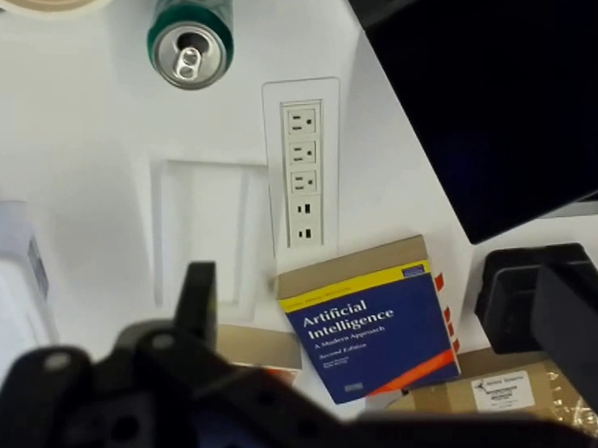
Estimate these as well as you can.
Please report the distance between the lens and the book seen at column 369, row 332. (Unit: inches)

30

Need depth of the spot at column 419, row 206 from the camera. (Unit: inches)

28

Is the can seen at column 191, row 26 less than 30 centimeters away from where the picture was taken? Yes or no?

no

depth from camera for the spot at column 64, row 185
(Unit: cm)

63

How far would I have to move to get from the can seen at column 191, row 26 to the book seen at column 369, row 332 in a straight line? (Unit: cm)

48

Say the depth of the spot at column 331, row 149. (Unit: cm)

63

